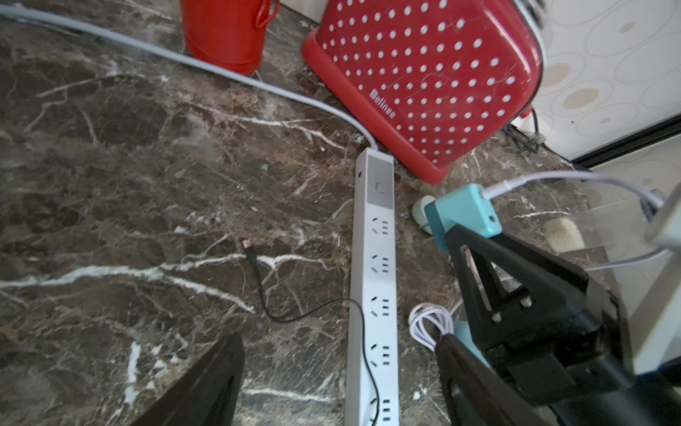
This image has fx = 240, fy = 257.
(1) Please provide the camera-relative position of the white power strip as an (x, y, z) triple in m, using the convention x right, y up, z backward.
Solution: (0.038, -0.067, -0.256)
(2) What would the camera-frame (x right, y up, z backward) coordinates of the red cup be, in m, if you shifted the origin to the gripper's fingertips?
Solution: (-0.116, 0.232, -0.152)
